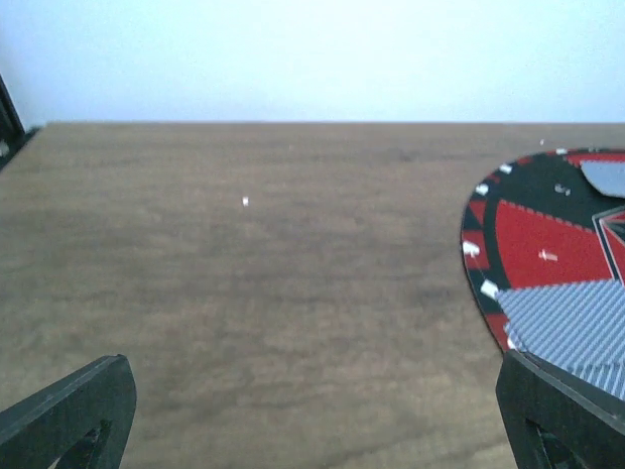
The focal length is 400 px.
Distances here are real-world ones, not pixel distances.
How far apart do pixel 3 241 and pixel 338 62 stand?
36.3 centimetres

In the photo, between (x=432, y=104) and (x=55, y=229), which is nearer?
(x=55, y=229)

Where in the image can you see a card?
(572, 323)

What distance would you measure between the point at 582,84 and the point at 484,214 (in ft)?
1.069

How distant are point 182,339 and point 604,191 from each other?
0.384 meters

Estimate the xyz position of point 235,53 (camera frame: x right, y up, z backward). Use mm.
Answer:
(-84, 197, -429)

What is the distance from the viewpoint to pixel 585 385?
0.241ft

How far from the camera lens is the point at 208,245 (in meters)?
0.286

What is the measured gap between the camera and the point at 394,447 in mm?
183

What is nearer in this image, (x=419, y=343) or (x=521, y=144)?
(x=419, y=343)

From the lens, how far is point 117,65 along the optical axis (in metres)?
0.420

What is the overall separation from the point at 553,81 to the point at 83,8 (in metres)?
0.547

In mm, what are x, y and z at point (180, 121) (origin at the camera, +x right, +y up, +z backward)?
(-157, 135, -470)

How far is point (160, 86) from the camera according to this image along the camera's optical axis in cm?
44.0

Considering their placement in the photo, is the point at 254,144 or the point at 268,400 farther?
the point at 254,144

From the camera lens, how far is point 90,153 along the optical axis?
0.380 m

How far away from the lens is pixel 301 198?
34.1cm

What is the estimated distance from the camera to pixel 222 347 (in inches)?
8.66
